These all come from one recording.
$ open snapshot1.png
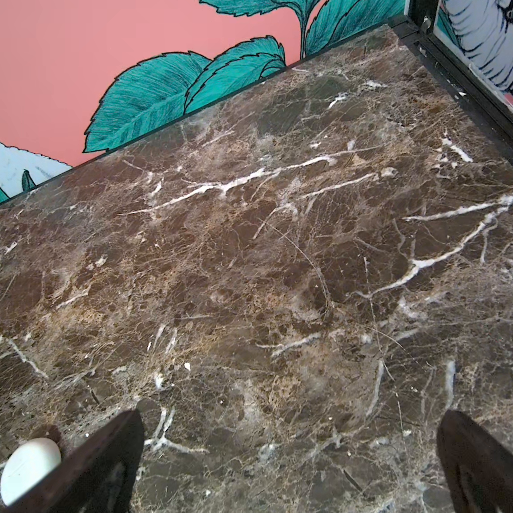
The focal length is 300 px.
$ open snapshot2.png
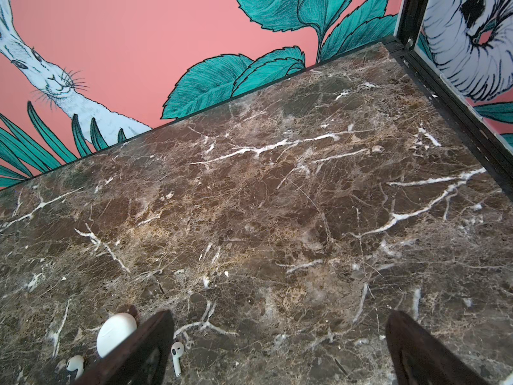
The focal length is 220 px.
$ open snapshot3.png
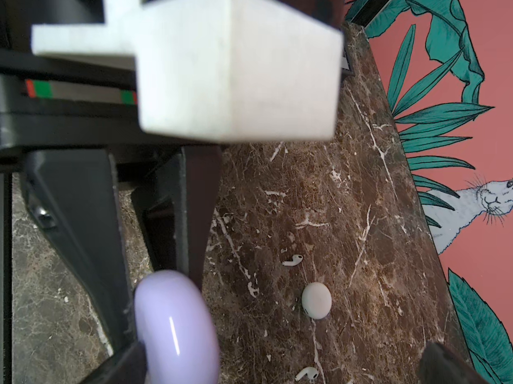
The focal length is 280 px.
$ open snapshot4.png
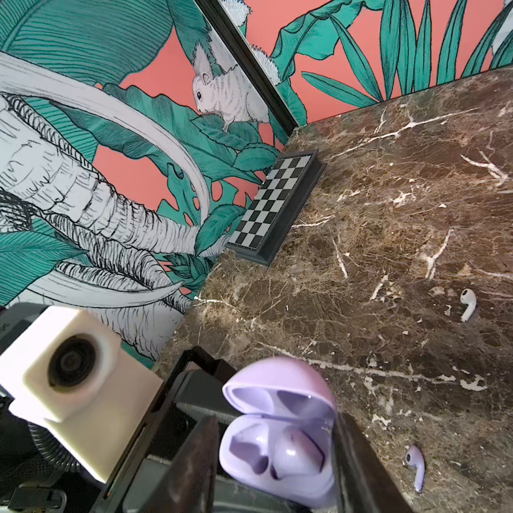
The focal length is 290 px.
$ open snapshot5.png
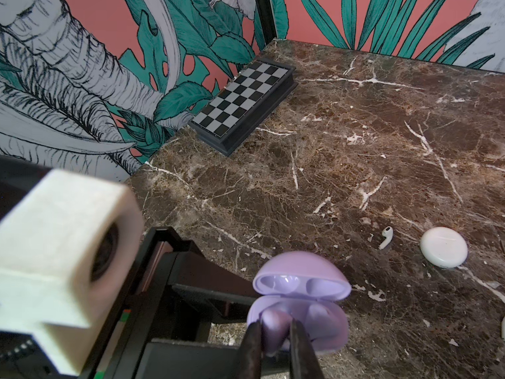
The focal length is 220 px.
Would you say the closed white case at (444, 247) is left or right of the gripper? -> Right.
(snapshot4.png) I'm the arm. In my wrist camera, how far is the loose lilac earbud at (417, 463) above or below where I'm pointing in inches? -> 7.4 inches down.
